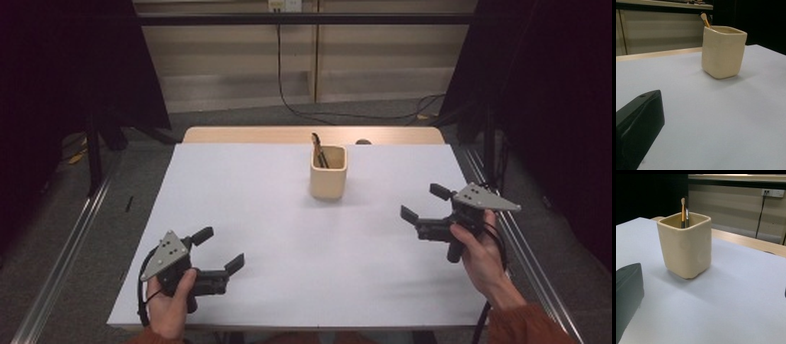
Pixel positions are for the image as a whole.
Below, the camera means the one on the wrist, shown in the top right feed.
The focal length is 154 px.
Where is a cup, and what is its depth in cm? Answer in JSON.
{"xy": [723, 52], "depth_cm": 33.2}
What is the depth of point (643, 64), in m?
0.389
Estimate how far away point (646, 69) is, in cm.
36.7
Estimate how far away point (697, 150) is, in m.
0.198
